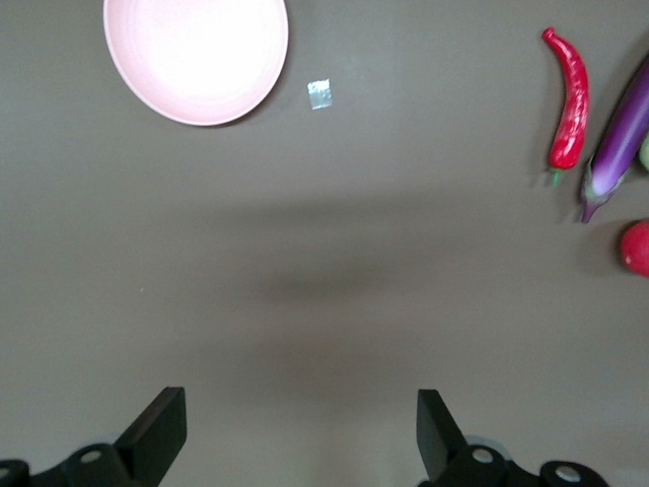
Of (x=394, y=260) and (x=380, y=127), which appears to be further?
(x=394, y=260)

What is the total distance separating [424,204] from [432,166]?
0.156ft

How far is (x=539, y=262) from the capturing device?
0.519 metres

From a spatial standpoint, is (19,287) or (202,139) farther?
(19,287)

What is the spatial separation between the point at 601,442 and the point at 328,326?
0.463 meters

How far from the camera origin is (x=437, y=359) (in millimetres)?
559

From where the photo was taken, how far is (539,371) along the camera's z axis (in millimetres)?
564

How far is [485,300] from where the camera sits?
1.754 ft

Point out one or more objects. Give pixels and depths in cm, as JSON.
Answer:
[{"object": "pink plate", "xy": [197, 57], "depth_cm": 45.0}]

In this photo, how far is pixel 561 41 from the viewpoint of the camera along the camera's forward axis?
0.437 m

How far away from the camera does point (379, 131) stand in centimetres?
47.5

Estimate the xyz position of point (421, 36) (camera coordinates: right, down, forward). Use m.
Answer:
(0.107, -0.243, 0.447)

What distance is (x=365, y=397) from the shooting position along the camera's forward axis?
576 millimetres

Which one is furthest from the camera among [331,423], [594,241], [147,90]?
[331,423]

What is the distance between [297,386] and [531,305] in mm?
348

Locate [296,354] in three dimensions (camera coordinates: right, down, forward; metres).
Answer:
(-0.044, 0.151, 0.558)

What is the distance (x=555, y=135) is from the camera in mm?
476

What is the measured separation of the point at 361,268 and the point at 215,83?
28.8cm
